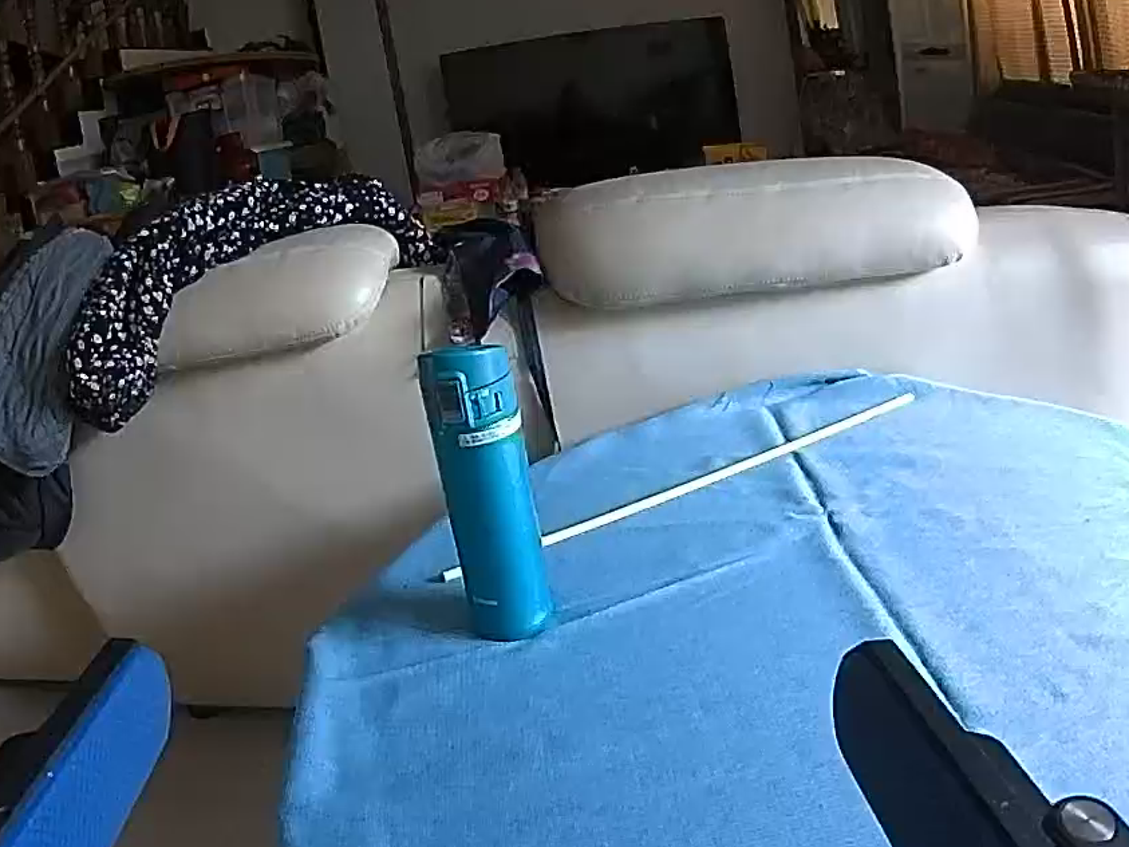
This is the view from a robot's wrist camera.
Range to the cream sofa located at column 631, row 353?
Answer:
957 mm
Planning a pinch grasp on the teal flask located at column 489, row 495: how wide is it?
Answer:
62 mm
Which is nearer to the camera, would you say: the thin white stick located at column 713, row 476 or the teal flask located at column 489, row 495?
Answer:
The teal flask
